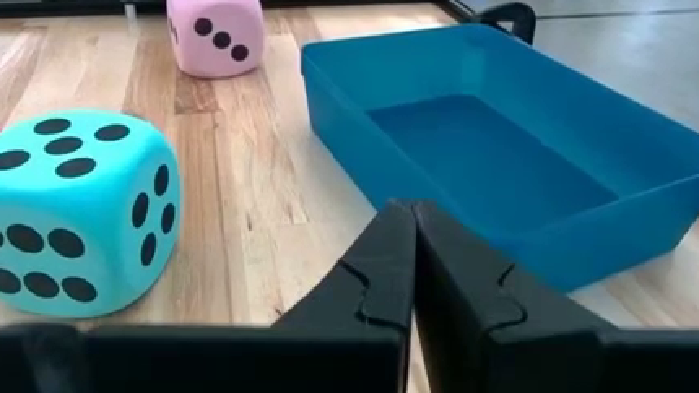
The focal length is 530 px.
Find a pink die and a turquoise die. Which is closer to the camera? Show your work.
Pink die: at (217, 23), depth ≈ 48.8 cm
Turquoise die: at (69, 189), depth ≈ 22.8 cm
Compare the depths: 22.8 < 48.8
Answer: turquoise die
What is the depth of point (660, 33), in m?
3.37
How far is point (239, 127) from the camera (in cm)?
43.7
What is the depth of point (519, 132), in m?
0.45
